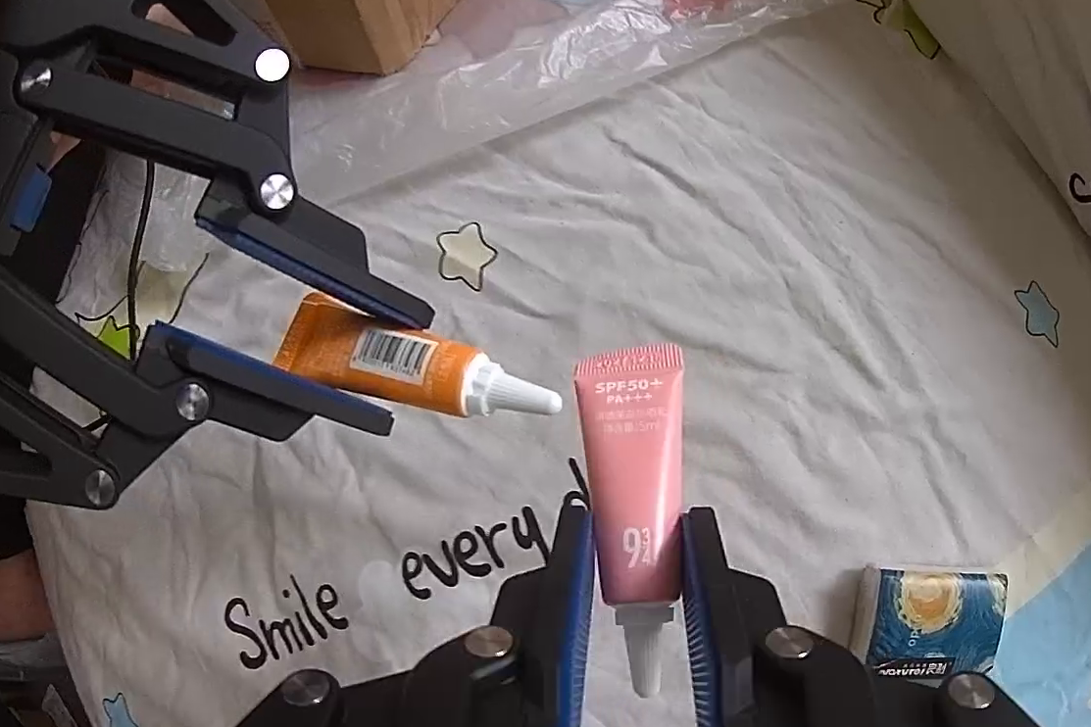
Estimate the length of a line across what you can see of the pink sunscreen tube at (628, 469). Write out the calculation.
Real span: about 6.7 cm
Endpoints: (628, 349), (628, 661)
Apparent span = 661 - 349 = 312 px
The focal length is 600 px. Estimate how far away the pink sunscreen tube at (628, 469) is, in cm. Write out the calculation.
Depth = focal length * real span / apparent span = 600 * 6.7 / 312 = 12.9 cm
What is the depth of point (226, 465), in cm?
23.1
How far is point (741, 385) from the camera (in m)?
0.244
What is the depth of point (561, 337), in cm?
24.9
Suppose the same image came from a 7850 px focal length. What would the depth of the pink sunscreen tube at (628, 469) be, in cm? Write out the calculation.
Depth = focal length * real span / apparent span = 7850 * 6.7 / 312 = 168.6 cm
